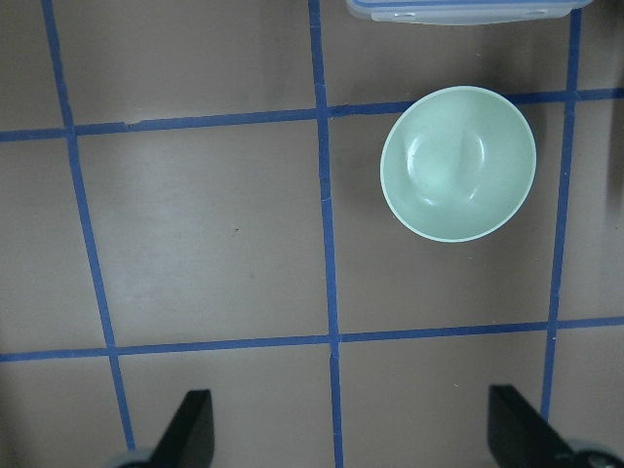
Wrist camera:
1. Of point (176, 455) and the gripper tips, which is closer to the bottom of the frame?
point (176, 455)
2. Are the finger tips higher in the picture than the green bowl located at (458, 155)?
no
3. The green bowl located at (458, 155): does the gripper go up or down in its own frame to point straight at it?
up
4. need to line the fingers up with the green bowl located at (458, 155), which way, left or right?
right
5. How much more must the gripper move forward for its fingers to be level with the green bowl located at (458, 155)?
29.2 centimeters
